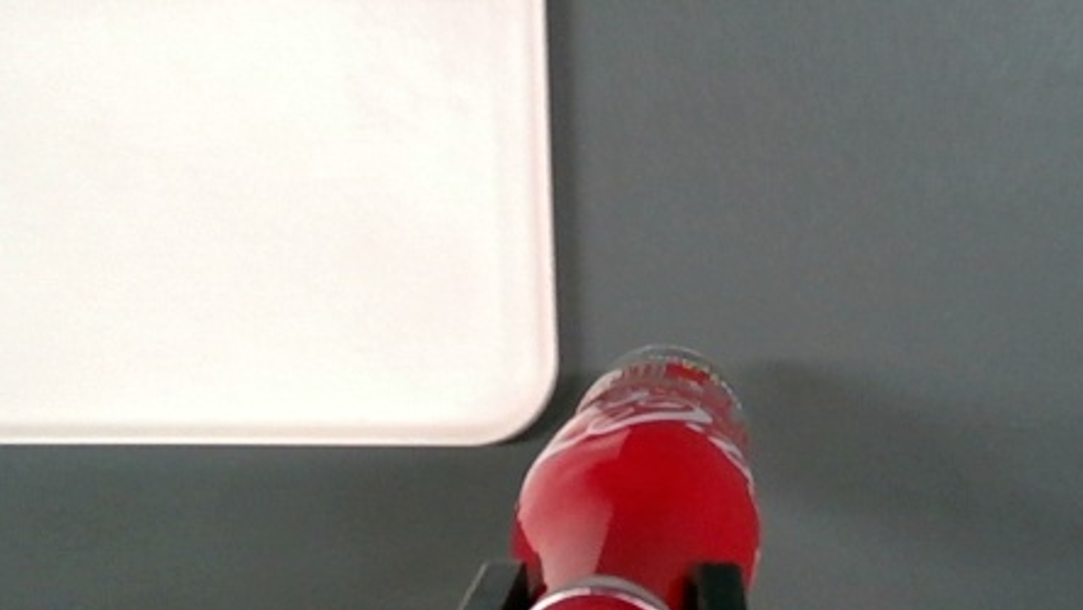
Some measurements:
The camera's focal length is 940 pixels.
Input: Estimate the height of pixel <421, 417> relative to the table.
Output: 0.000 metres
